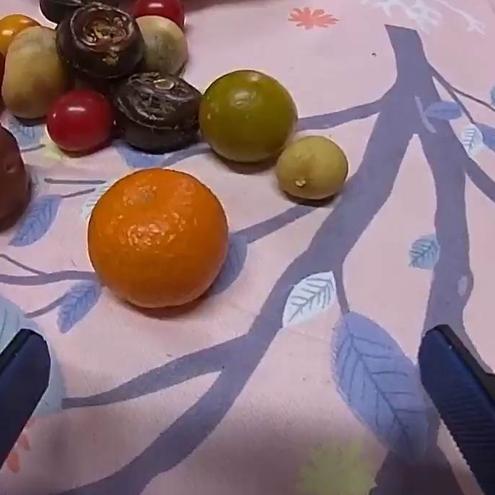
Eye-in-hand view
1. Relative to the red tomato seen at [79, 122], is steering to the left a move away from or toward it?
(1) toward (2) away from
1
2. Between the orange seen at [159, 236] and the image centre, which has the larger pixel x-coordinate, the object or the centre?
(1) the object (2) the centre
2
3. Leave the rightmost of the two items and take the other. Which one gets taken, the orange seen at [159, 236] or the red tomato seen at [79, 122]?
(1) the red tomato (2) the orange
1
